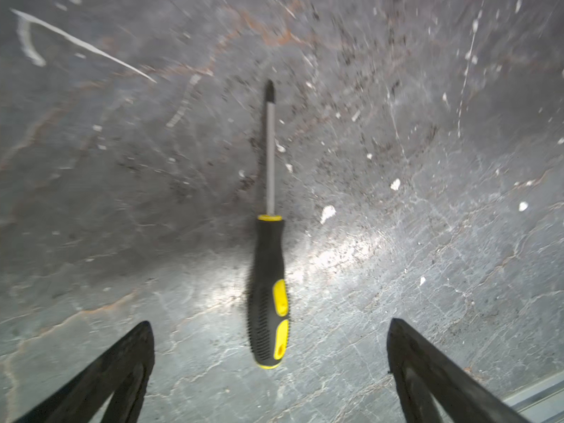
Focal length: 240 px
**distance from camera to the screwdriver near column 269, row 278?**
Looks like 14.0 centimetres.

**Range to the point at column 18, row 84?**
That's 11.4 centimetres.

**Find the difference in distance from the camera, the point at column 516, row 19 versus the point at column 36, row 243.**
Close to 4.6 centimetres.

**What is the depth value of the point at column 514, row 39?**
I'd estimate 17.4 centimetres.

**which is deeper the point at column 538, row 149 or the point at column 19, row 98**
The farther one is the point at column 538, row 149.

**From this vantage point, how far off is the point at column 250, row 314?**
About 14.2 centimetres.

